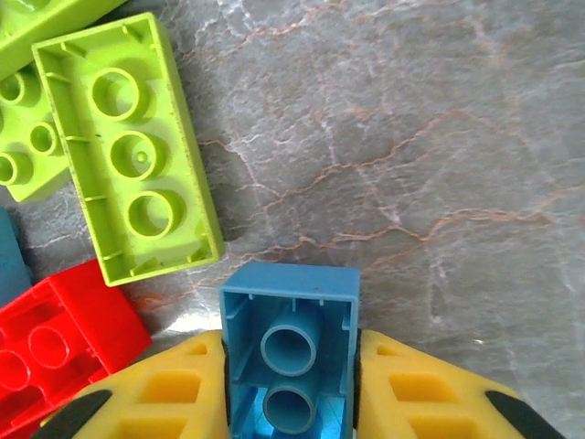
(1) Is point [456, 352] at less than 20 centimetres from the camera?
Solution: yes
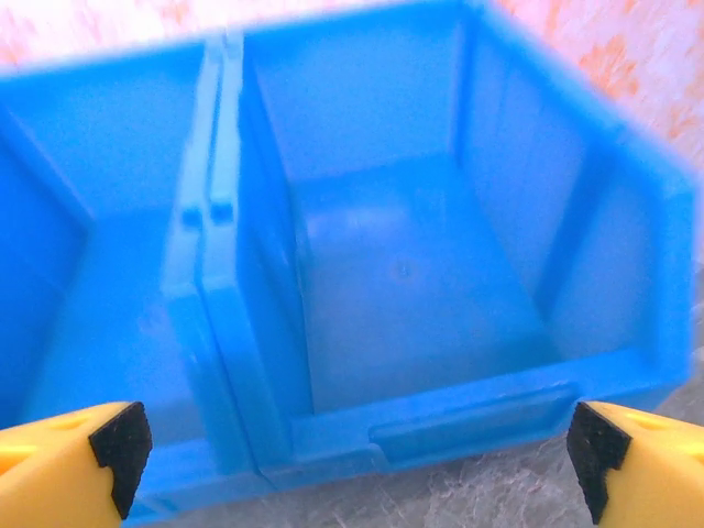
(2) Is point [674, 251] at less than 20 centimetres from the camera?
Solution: yes
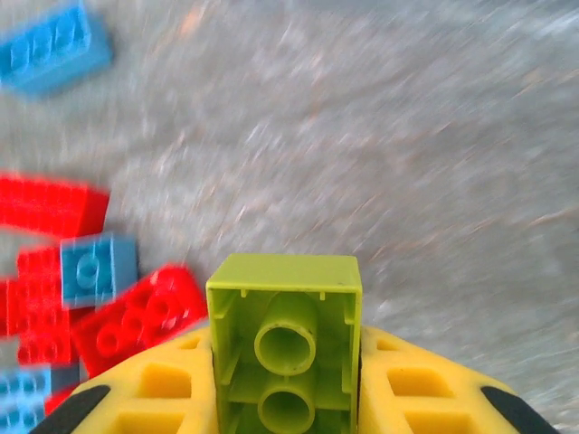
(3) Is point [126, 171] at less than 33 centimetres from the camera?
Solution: yes
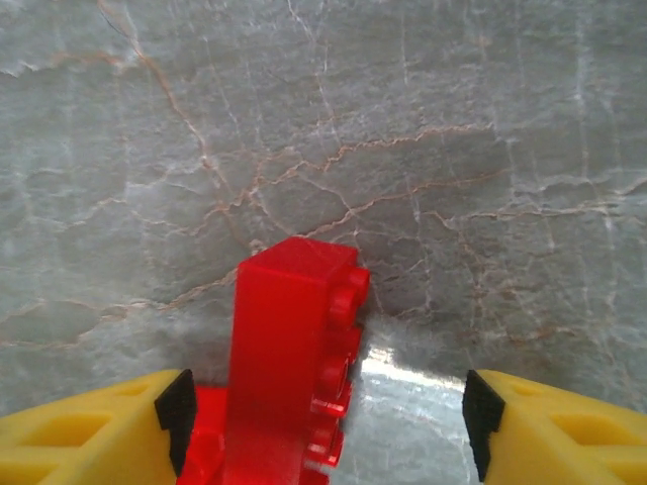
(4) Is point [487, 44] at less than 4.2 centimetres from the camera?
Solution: no
